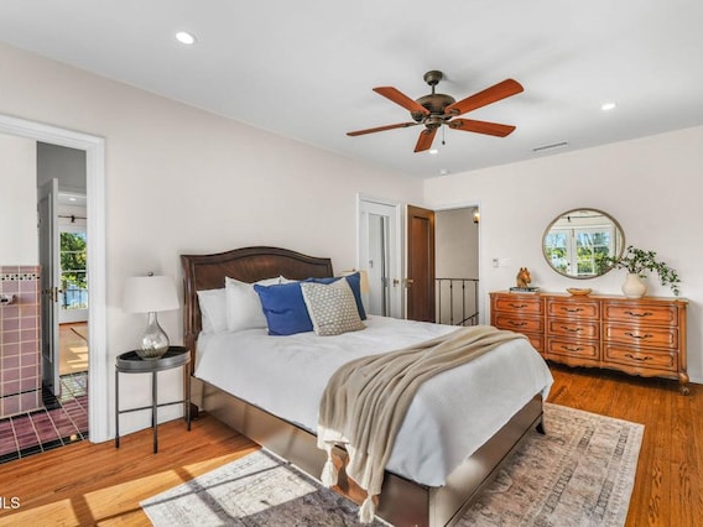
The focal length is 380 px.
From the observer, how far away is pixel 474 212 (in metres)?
7.13

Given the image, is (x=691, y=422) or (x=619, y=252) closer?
(x=691, y=422)

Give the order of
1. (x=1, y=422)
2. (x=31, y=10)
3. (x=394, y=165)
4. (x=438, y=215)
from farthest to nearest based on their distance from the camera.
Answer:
(x=438, y=215), (x=394, y=165), (x=1, y=422), (x=31, y=10)

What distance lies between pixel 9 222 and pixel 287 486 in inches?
128

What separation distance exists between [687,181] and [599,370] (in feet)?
7.13

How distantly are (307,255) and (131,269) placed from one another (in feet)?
5.63

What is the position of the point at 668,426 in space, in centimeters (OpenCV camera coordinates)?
(236, 121, 273)

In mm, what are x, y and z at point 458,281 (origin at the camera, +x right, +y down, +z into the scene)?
(2068, 345, 7186)

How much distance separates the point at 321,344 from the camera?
247 cm

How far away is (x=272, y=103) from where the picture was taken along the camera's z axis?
3.15 meters

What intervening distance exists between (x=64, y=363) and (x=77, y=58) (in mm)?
3710

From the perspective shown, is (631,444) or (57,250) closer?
(631,444)

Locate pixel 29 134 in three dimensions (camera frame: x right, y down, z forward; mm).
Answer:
(-2035, -818, 2447)

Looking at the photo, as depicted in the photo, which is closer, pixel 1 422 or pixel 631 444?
pixel 631 444

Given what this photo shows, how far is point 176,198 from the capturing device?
3088 millimetres

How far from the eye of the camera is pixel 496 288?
5.06 m

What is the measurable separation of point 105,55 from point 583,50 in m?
3.01

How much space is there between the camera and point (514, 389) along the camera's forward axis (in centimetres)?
214

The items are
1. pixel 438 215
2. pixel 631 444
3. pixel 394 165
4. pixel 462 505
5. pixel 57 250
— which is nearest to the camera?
pixel 462 505

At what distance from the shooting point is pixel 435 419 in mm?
1539

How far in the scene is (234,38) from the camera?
225 cm

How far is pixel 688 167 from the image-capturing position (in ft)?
12.1

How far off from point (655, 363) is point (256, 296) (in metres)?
3.79
